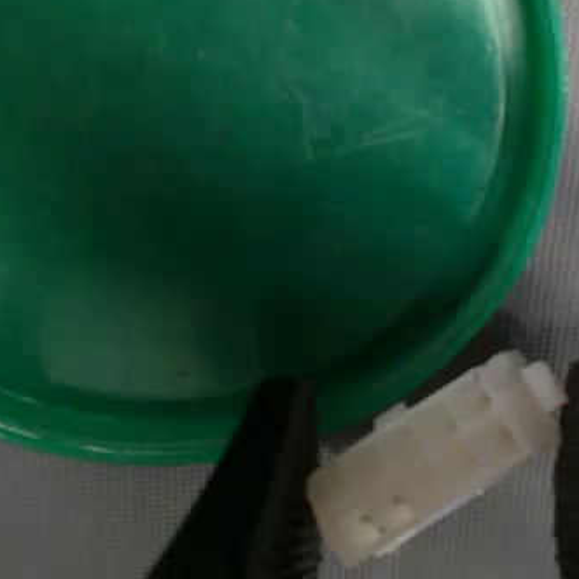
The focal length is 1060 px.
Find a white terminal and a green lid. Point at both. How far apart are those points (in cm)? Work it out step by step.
White terminal: at (431, 455), depth: about 10.6 cm
Green lid: at (195, 41), depth: about 10.4 cm
Offset across the image: about 4.7 cm
Depth offset = 10.6 - 10.4 = 0.2 cm
Total distance = sqrt(offset across the image^2 + depth offset^2) = sqrt(4.7^2 + 0.2^2) = 4.7 cm
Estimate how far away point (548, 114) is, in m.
0.107
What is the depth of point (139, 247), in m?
0.111
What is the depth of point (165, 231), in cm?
11.1
